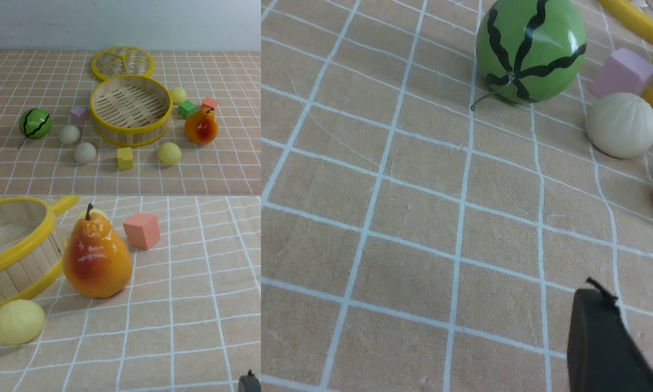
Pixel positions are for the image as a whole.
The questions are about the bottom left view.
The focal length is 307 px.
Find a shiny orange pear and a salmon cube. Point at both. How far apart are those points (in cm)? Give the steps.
Shiny orange pear: pixel (97, 260), depth: about 31.9 cm
Salmon cube: pixel (142, 231), depth: about 40.6 cm
Difference in the image plane: about 7.0 cm
Depth difference = 40.6 - 31.9 = 8.7 cm
Distance = sqrt(difference in the image plane^2 + depth difference^2) = sqrt(7.0^2 + 8.7^2) = 11.2 cm
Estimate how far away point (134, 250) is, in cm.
43.5
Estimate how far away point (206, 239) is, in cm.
41.9
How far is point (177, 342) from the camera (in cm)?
29.4
